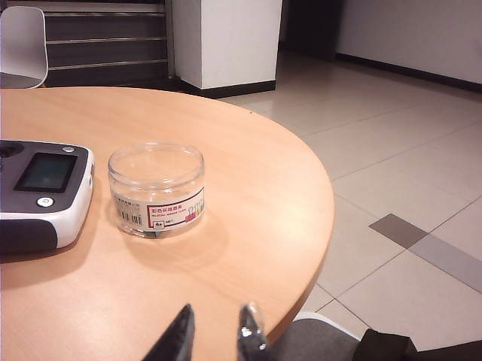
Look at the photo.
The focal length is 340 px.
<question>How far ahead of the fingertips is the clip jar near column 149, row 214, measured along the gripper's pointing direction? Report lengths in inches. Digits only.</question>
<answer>8.0</answer>
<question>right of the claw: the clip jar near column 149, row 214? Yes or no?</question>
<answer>No</answer>
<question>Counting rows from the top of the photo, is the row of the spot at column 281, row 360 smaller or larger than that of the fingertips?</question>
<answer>Larger</answer>
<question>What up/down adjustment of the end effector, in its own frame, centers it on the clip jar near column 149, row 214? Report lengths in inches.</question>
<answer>4.8 down</answer>
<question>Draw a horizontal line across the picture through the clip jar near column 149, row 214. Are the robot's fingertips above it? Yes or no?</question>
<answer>No</answer>
